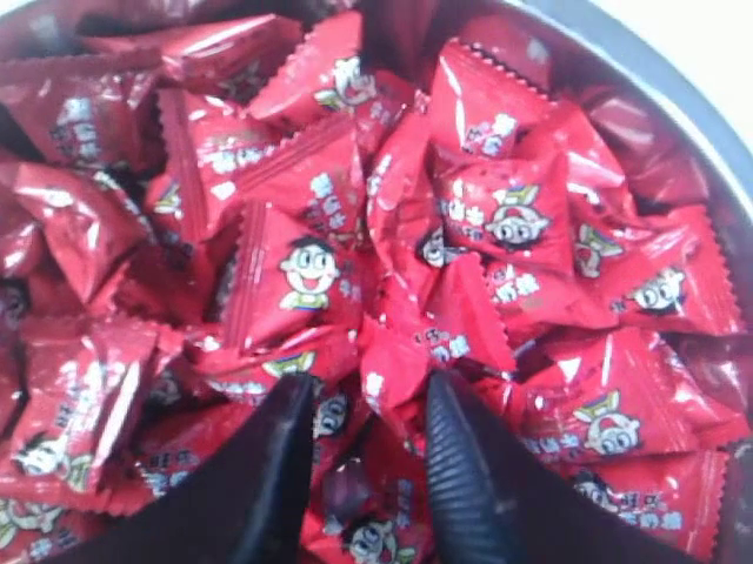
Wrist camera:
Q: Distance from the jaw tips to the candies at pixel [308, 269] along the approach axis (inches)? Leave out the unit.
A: 0.4
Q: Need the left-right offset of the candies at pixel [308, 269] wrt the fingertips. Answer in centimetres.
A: left 1.3
